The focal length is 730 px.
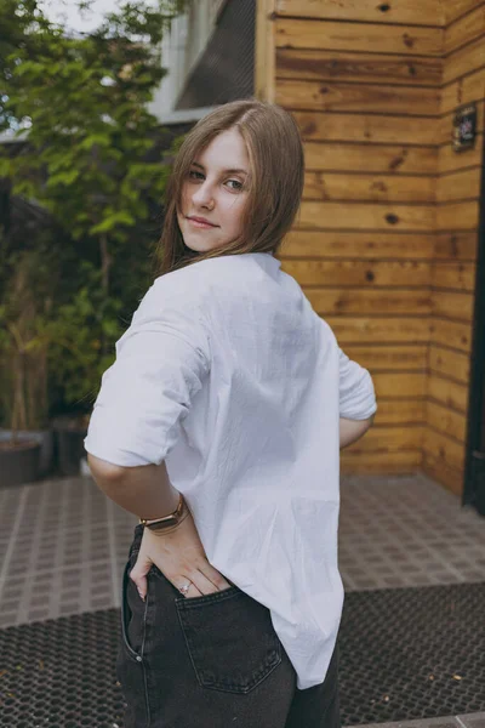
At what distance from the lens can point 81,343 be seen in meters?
5.47

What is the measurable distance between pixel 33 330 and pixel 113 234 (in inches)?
37.3

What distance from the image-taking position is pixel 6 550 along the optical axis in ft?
12.5

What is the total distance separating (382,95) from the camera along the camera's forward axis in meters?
4.63

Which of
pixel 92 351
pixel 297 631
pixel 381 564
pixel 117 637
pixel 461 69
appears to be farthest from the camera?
pixel 92 351

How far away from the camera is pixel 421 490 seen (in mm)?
4719

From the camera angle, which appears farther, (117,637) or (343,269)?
(343,269)

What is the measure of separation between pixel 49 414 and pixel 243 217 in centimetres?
474

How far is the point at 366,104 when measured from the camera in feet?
15.1

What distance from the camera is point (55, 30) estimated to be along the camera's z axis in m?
4.71

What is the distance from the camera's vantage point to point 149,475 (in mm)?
1045

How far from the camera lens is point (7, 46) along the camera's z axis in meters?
4.69

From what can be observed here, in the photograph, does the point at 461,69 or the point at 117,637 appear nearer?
the point at 117,637

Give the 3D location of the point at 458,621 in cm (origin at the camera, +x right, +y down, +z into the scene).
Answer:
(91, 108, 304)

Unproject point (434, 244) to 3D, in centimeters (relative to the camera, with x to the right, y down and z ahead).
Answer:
(129, -80, 488)

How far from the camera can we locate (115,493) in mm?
1048

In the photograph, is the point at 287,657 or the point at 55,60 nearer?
the point at 287,657

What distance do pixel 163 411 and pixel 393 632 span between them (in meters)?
2.32

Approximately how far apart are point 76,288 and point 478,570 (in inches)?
162

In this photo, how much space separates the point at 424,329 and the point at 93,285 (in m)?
2.75

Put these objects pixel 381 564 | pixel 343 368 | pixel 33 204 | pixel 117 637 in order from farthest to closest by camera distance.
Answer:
pixel 33 204 > pixel 381 564 > pixel 117 637 > pixel 343 368

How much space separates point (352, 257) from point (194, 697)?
3873 mm

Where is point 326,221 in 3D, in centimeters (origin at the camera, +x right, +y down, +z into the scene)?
(55, -92, 472)
